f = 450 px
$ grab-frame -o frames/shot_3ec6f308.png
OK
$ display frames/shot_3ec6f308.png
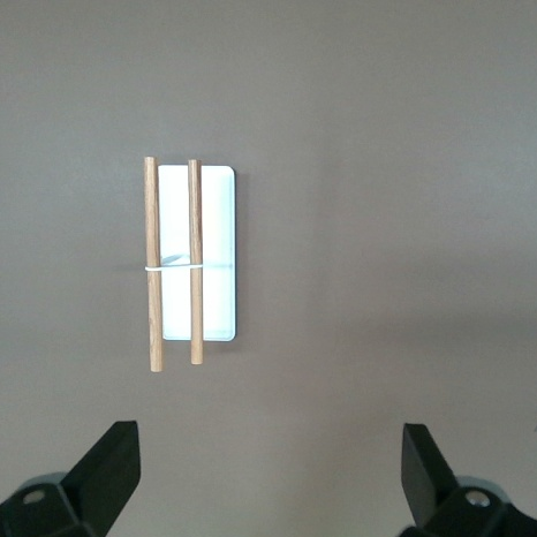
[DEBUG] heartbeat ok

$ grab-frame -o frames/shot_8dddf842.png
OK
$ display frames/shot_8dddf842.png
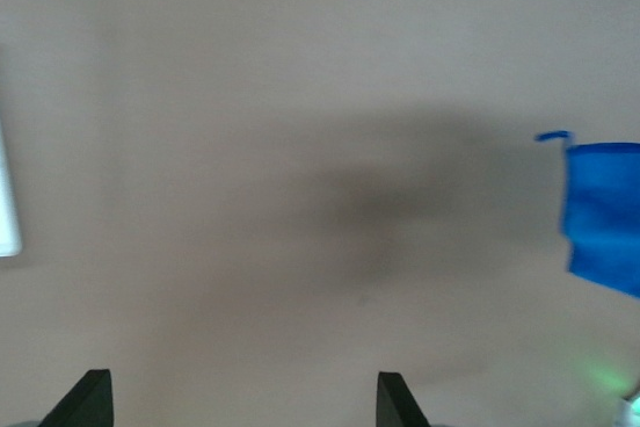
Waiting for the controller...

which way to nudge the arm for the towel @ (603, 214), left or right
right
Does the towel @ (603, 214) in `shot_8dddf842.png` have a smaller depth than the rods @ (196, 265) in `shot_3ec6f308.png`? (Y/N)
Y
